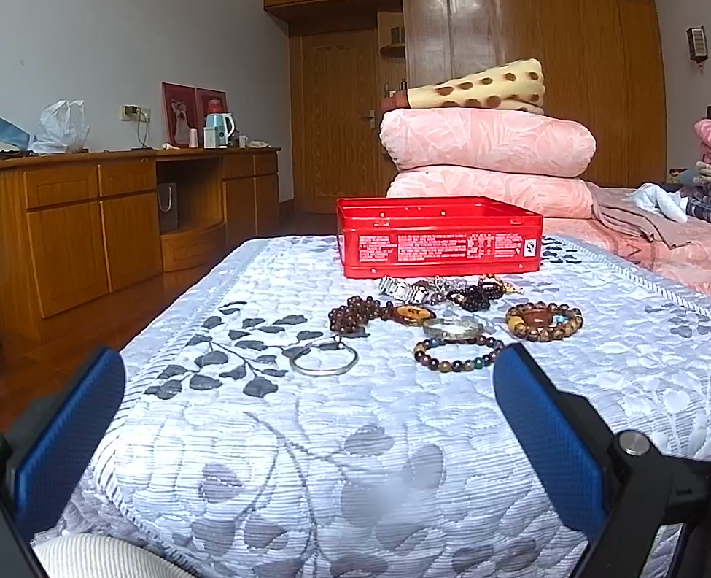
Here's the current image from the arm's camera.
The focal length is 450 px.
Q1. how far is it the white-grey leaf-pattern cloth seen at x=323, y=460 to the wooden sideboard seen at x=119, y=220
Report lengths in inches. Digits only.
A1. 72.2

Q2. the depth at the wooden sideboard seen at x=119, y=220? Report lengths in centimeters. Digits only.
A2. 171.1

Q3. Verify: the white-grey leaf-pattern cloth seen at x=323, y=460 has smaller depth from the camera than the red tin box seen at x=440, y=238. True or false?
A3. True

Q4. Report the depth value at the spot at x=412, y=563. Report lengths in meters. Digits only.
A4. 0.194

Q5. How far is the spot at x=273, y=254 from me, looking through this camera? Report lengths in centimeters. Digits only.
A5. 61.8

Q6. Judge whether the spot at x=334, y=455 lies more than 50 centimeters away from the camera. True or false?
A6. False

